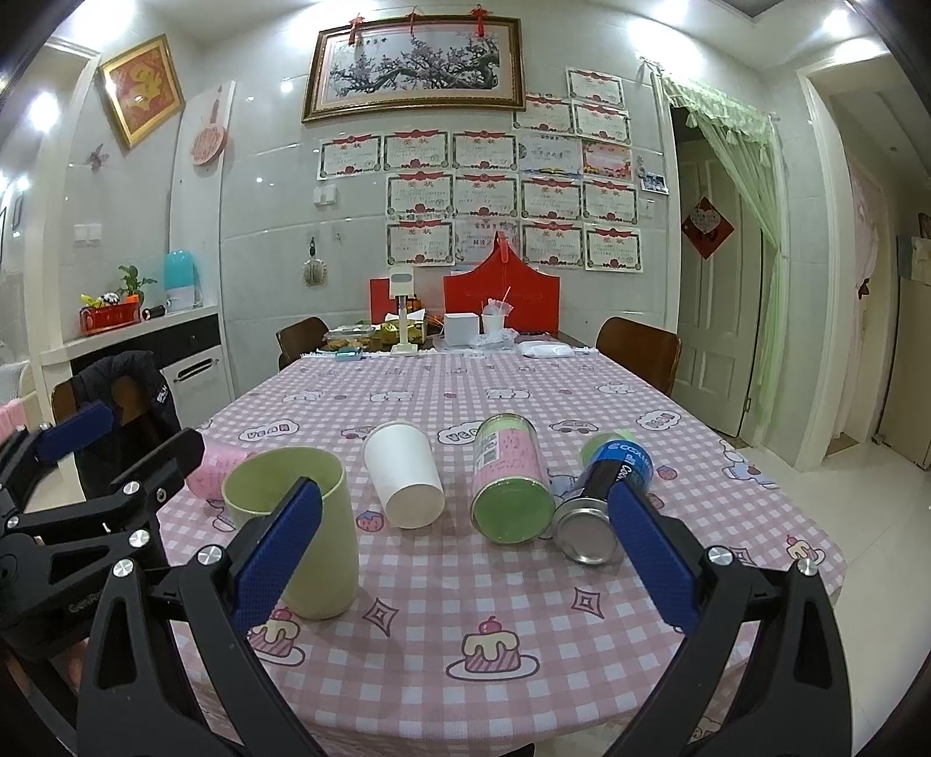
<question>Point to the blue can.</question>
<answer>(599,501)</answer>
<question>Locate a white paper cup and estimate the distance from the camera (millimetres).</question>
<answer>(408,475), 286mm</answer>
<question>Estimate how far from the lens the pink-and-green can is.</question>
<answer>About 257mm.</answer>
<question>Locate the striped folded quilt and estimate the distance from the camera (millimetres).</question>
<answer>I don't see a striped folded quilt.</answer>
